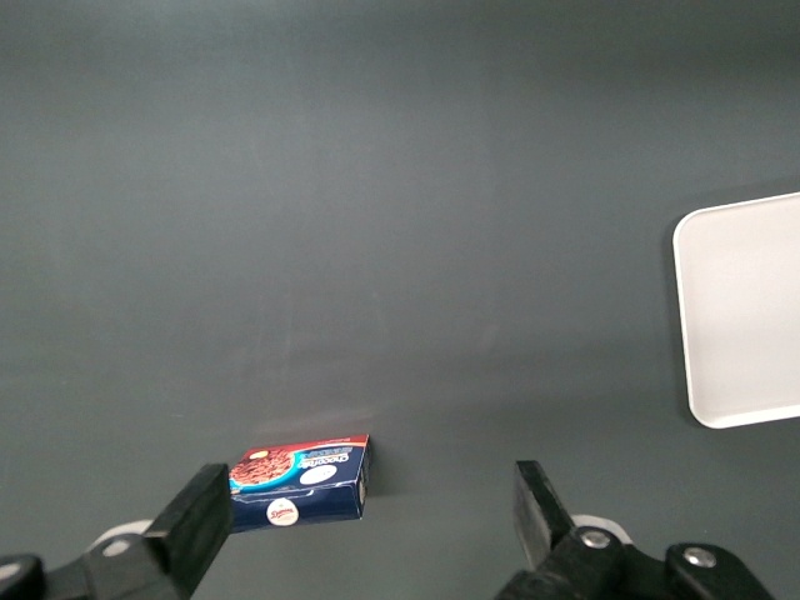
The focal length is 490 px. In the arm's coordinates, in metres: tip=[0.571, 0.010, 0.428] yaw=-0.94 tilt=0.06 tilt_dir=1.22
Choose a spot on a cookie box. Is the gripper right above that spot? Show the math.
Cookie box: pixel (300, 481)
Spot straight below the gripper: (401, 315)
Gap right in the image ≈ -0.094 m
Gap up in the image ≈ -0.144 m
Image right, in the arm's axes = (cos(yaw), sin(yaw)) = (cos(-0.94), sin(-0.94)) = (0.590, -0.808)
Image up, in the arm's axes = (-sin(yaw), cos(yaw)) = (0.808, 0.590)
Move = gap right · image right + gap up · image up = -0.094 · (0.590, -0.808) + (-0.144) · (0.808, 0.590) = (-0.172, -0.009) m
New position = tip + move = (0.571, 0.010) + (-0.172, -0.009) = (0.399, 0.001) m
Length of the move = √((-0.172)² + (-0.009)²) = 0.172 m
Lined up (within 0.02 m)? 0.172 ≥ 0.02, so no
